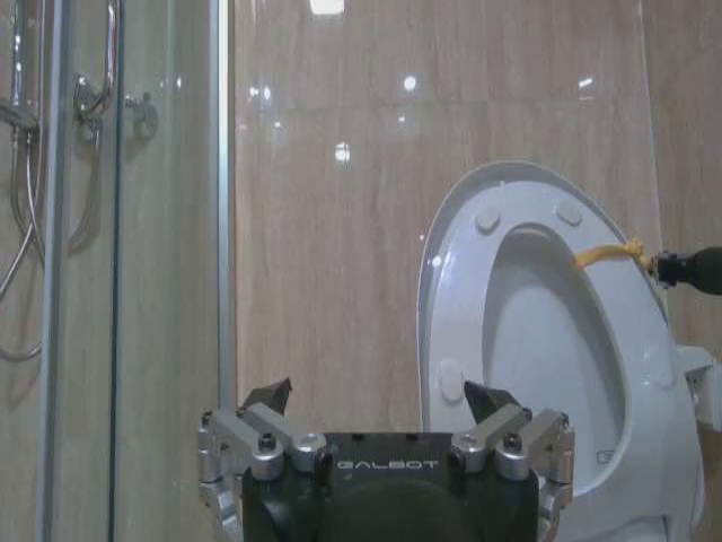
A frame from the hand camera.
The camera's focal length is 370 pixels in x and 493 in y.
- How far away from the viewer does the spot at pixel <450, 155> sit (cm)? Roughly is fine. Say it as you would aloud.
- Ninety-two centimetres.
- I'd like to know the distance between the spot at pixel <373, 393> and the spot at pixel <530, 267>. Give it in cm. Roughly is fine. Say it as you would aloud.
- Forty centimetres.
- Does the spot at pixel <530, 267> appear deeper in the image than the spot at pixel <257, 348>?
- No.
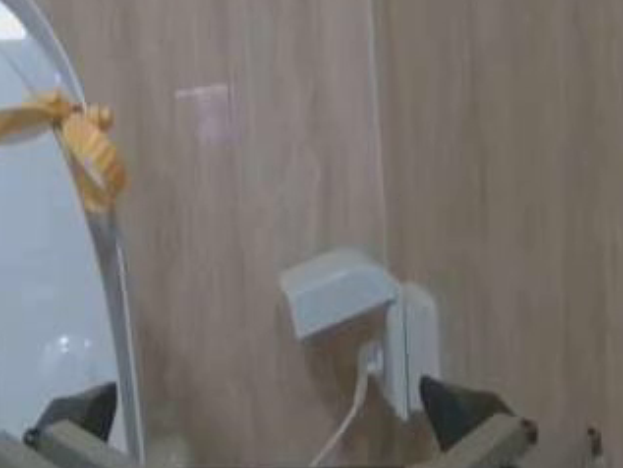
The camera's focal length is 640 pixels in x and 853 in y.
- How far away from the viewer does the spot at pixel <195, 378> sit (cm)? Roughly is fine. Say it as you would aloud.
- Seventy-three centimetres.
- I'd like to know the distance between the spot at pixel <195, 378> and the spot at pixel <132, 122>. Give it in cm. Roughly is fine. Say it as you would aloud.
- Twenty-three centimetres.
- Does the spot at pixel <97, 288> appear deeper in the image than the spot at pixel <433, 352>?
- No.
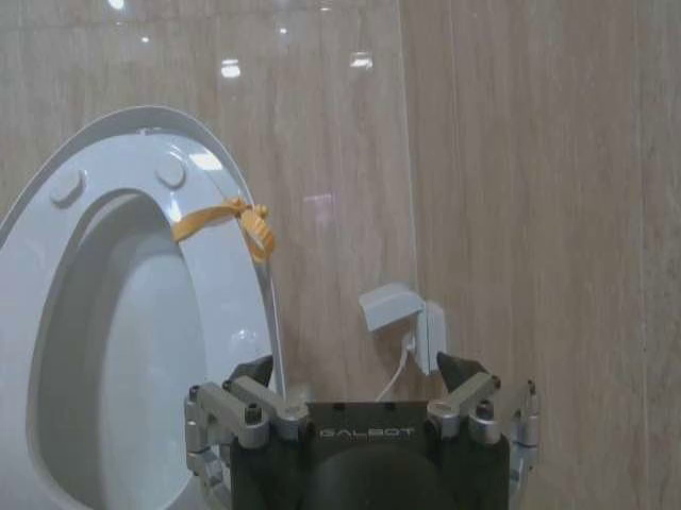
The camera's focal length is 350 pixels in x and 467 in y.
- How far away from the viewer does the spot at pixel <600, 187> sit (cm)? Roughly is fine. Say it as you would aloud.
- Thirty-one centimetres.
- I'd like to know the distance between the spot at pixel <89, 179> and the spot at pixel <600, 187>. Give it in cm. Roughly is fine. Say it as you would aloud.
- Fifty-seven centimetres.
- Does the spot at pixel <112, 323> appear deeper in the image than the spot at pixel <22, 336>?
- Yes.
